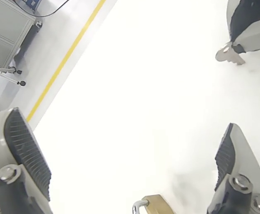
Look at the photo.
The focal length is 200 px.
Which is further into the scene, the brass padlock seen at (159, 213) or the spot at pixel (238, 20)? brass padlock seen at (159, 213)
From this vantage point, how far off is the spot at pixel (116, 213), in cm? 27.4
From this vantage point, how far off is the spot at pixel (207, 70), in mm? 252
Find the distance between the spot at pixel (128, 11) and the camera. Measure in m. 0.392
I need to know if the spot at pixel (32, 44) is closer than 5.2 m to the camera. Yes
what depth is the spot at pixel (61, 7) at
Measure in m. 2.571
